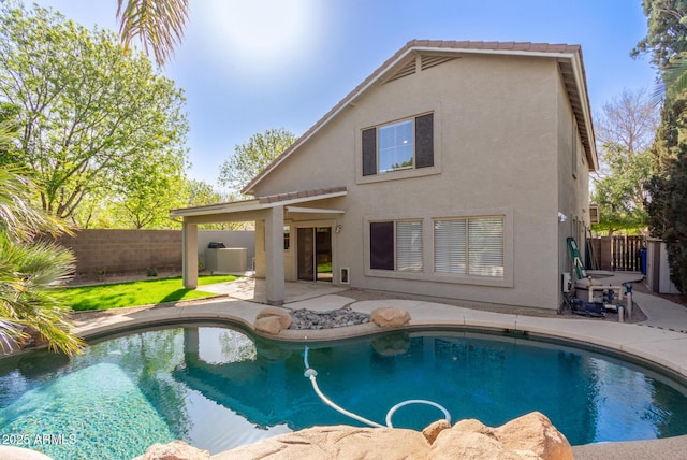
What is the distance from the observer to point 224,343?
915cm

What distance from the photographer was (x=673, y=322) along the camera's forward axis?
29.8 feet

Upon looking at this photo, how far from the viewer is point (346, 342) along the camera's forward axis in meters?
8.87

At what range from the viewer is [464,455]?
254cm

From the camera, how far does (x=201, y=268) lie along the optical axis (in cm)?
2311

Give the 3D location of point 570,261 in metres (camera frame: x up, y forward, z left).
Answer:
(-1.24, 12.92, -8.90)

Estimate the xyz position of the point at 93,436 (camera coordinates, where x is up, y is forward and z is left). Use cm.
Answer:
(-311, 496, 375)

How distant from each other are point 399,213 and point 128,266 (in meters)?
16.7

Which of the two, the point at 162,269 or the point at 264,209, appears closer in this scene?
the point at 264,209

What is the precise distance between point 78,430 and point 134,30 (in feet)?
20.3

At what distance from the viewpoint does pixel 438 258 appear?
12625 mm

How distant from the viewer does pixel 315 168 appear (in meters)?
17.0

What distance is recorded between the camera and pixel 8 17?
1483 cm

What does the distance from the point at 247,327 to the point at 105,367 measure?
3.58 metres

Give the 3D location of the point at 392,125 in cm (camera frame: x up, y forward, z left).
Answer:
(442, 1391, -206)

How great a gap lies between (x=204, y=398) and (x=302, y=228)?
469 inches

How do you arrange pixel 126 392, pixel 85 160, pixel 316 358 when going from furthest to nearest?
1. pixel 85 160
2. pixel 316 358
3. pixel 126 392

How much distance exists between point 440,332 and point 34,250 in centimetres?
907

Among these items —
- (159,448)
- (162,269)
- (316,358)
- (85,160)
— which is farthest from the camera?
(162,269)

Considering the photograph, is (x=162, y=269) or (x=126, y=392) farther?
(x=162, y=269)

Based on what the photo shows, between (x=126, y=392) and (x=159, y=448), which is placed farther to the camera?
(x=126, y=392)

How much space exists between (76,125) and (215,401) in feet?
59.9

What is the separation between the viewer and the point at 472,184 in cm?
1178
